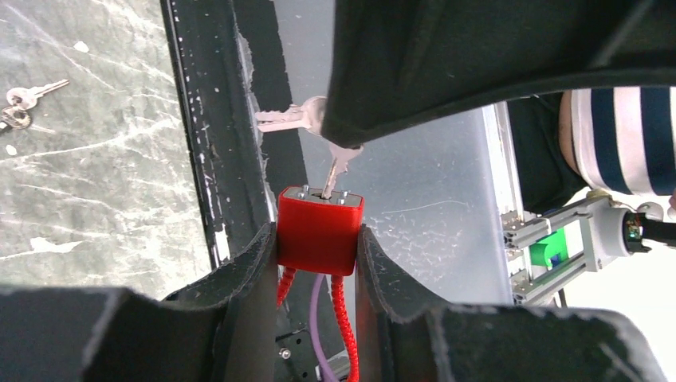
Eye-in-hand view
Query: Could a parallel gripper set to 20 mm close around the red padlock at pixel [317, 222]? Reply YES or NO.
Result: NO
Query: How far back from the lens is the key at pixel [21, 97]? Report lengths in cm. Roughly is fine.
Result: Its depth is about 28 cm.
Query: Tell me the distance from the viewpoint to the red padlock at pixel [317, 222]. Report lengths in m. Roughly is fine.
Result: 0.13 m or so.
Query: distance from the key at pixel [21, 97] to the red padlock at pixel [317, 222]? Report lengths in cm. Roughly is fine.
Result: Best guess: 31 cm.
